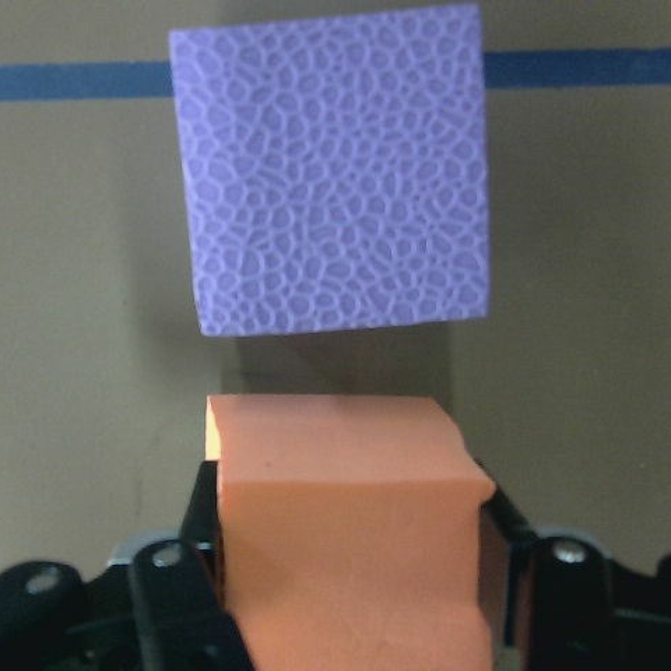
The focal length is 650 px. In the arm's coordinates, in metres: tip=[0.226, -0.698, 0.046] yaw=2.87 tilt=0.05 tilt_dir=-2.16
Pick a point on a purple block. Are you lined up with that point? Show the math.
Purple block: at (333, 132)
Where the gripper would land: (343, 491)
Offset right in the picture ~ -0.003 m
Offset up in the picture ~ 0.081 m
Picture right, in the arm's axes = (cos(yaw), sin(yaw)) = (cos(2.87), sin(2.87)) = (-0.963, 0.268)
Picture up, in the arm's axes = (-sin(yaw), cos(yaw)) = (-0.268, -0.963)
Move = offset right * picture right + offset up * picture up = -0.003 * (-0.963, 0.268) + 0.081 * (-0.268, -0.963) = (-0.019, -0.079) m
Target = tip + move = (0.226, -0.698) + (-0.019, -0.079) = (0.207, -0.777) m
Distance to move = sqrt((-0.019)**2 + (-0.079)**2) = 0.081 m
Lined up (within 0.02 m)? 0.081 >= 0.02, so no
